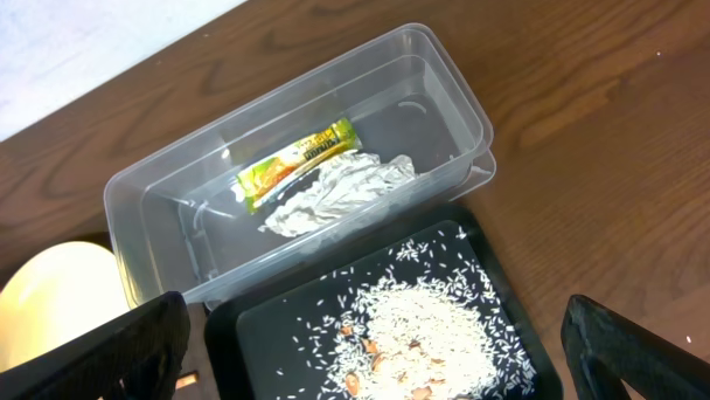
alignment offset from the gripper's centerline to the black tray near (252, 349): 11.7 centimetres left, 22.7 centimetres down.
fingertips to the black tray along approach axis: 19.9 centimetres.
